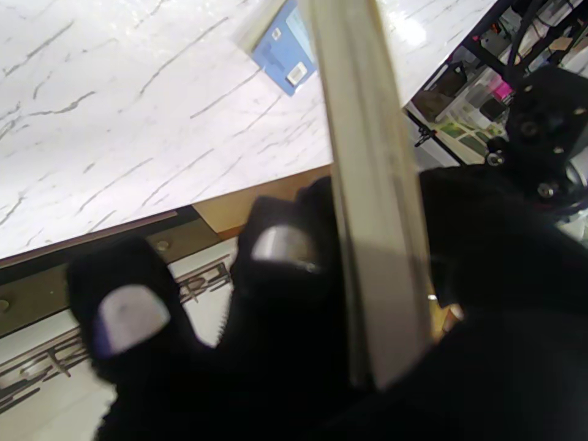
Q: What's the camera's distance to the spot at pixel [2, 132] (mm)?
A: Approx. 229 millimetres
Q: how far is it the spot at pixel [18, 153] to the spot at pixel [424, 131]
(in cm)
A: Approx. 102.3 centimetres
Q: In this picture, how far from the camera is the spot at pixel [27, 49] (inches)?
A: Approx. 8.0 inches
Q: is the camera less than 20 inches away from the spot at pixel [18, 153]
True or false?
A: True
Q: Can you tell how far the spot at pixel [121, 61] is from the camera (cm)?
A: Approx. 25.5 centimetres
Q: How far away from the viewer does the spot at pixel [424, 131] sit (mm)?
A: Approx. 1040 millimetres
